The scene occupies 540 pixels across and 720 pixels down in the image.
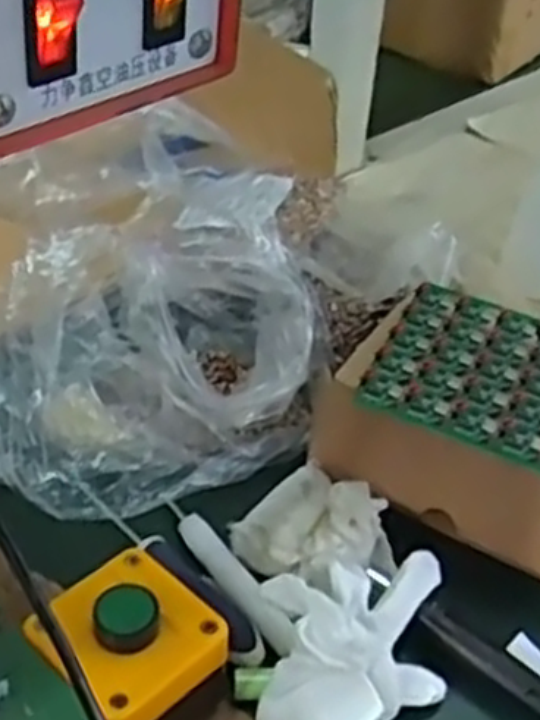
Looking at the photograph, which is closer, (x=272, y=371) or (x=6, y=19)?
(x=6, y=19)

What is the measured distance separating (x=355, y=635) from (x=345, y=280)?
0.848 ft

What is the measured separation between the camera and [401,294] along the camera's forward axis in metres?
0.618

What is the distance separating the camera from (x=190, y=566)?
533mm

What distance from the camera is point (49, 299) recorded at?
0.534m

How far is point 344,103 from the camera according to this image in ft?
2.606

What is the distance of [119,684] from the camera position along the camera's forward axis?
1.398ft

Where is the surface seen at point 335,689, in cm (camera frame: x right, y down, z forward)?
(2.9, 14.6, 45.1)

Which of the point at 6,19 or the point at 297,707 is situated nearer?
the point at 6,19

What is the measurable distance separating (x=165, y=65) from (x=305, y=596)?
0.276 m

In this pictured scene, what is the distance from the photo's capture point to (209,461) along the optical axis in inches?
22.18

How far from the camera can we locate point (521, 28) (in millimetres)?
1015

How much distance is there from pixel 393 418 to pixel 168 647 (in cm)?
16.8

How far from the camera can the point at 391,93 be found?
40.27 inches

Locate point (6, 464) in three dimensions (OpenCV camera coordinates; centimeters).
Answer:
(-13.8, 5.4, 52.6)

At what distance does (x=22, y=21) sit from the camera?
22.2 cm

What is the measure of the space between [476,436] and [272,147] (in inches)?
16.88

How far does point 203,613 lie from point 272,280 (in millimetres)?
200

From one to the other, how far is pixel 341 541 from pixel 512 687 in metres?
0.107

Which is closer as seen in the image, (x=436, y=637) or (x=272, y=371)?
(x=436, y=637)

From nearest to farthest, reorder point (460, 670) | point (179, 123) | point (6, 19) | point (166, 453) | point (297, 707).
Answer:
point (6, 19)
point (297, 707)
point (460, 670)
point (166, 453)
point (179, 123)

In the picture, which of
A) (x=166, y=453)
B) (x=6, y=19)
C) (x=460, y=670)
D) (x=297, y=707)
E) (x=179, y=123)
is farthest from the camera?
(x=179, y=123)

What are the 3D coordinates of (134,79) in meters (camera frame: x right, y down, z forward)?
(-0.036, -0.074, 0.259)
